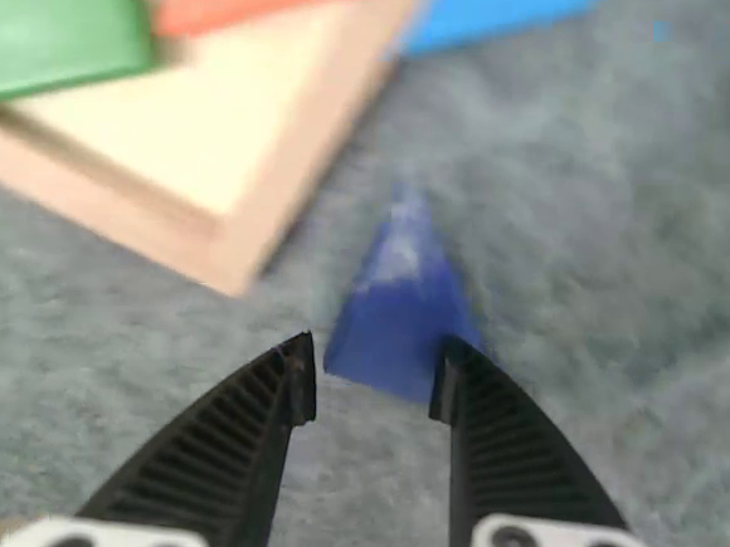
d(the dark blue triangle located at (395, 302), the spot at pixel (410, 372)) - 1.7 cm.
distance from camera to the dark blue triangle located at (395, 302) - 11.7 cm.
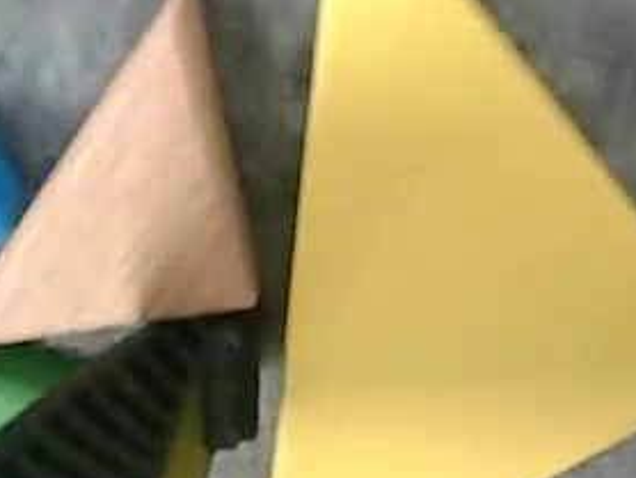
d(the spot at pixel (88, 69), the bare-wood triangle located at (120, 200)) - 1.4 cm.
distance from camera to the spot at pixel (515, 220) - 10.3 cm.
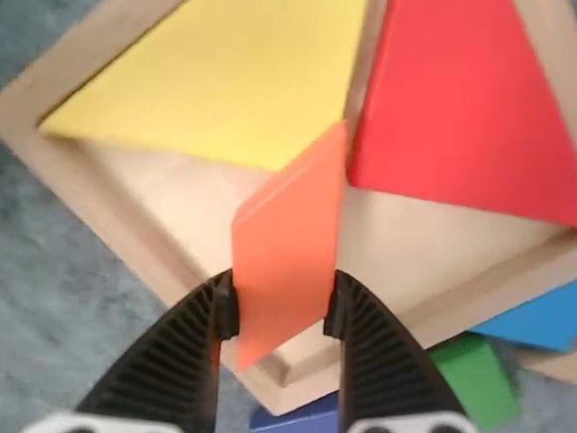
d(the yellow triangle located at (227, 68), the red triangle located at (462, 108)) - 5.4 cm.
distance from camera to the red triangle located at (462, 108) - 10.0 cm.
